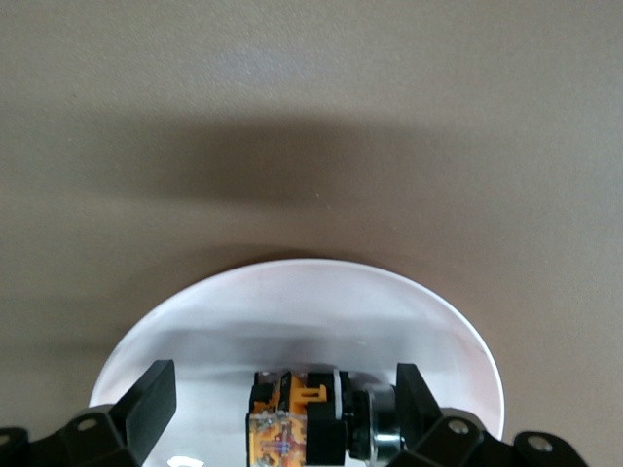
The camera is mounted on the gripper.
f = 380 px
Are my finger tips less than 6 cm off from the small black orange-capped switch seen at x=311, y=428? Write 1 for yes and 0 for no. 1
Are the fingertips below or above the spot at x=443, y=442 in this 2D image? above
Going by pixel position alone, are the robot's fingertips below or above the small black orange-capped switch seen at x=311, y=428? above
